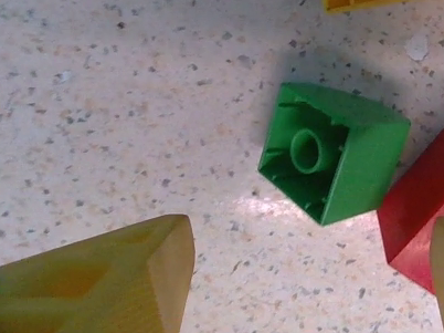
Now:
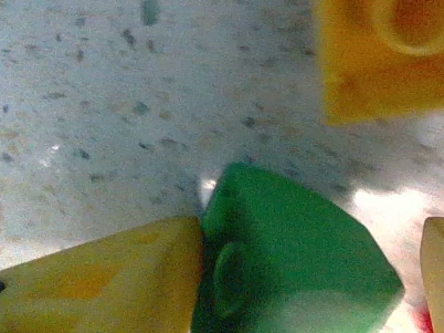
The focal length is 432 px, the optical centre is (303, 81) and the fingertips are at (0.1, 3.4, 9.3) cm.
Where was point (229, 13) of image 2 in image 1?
out of view
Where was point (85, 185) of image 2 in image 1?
[194, 88]
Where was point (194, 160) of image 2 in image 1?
[259, 71]
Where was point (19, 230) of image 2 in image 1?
[155, 120]
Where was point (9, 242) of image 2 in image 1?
[150, 128]
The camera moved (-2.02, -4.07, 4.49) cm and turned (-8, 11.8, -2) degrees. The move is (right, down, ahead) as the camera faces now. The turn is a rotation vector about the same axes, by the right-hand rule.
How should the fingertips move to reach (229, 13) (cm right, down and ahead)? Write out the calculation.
Match in image 1: out of view, so can't triangulate
Estimated depth ≈ 8.0 cm
Right of the camera = (x − centre x) × depth ÷ focal length = (229 − 303) × 8.0 ÷ 432 = -1.4 cm
Down from the camera = (y − centre y) × depth ÷ focal length = (13 − 81) × 8.0 ÷ 432 = -1.3 cm
Offset = (right, down, depth) − fingertips = (-1.4, -1.3, 8.0) − (0.1, 3.4, 9.3) = (-1.5, -4.7, -1.3) cm
Between the fingers? no
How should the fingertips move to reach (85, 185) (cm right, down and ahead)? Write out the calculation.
Match in image 1: (194, 88)
Lens distortion: small
With the camera's turn undone = (194, 88) rotated by (8, -11.8, 2) degrees = (92, 20)
Parallax in y = 20 − 185 = -165 px
Pixels from centre = 20 − 81 = -61 px
Depth = (focal length × move down − pixels from centre × move ahead) ÷ parallax = (432 × (-4.07) − (-61) × 4.49) ÷ (-165) = (-1758.24 − (-273.89)) ÷ (-165) = -1484.35 ÷ (-165) = 9.0 cm
Right of the camera = (x − centre x) × depth ÷ focal length = (85 − 303) × 9.0 ÷ 432 = -4.5 cm
Down from the camera = (y − centre y) × depth ÷ focal length = (185 − 81) × 9.0 ÷ 432 = 2.2 cm
Offset = (right, down, depth) − fingertips = (-4.5, 2.2, 9.0) − (0.1, 3.4, 9.3) = (-4.6, -1.2, -0.3) cm
Between the fingers? maybe
